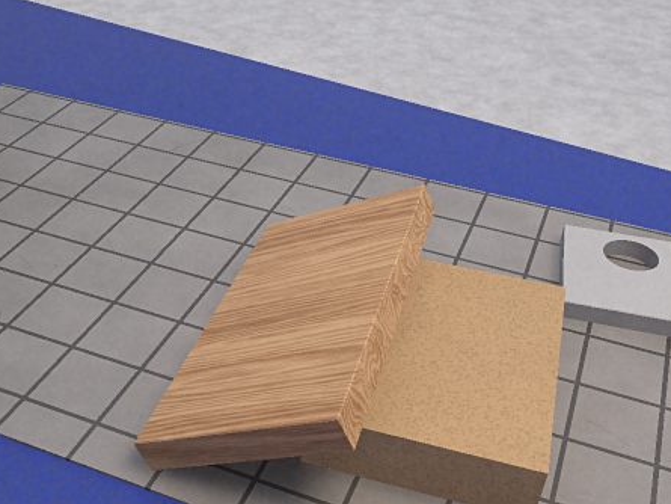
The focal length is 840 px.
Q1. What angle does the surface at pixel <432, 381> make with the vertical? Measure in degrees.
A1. 90 deg

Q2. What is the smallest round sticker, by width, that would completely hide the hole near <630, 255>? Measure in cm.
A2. 2.8 cm

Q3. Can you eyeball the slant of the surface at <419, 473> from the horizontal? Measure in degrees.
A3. 90 deg

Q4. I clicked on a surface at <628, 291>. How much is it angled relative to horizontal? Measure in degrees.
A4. 0 deg

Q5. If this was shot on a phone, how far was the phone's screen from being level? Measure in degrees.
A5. 55 deg

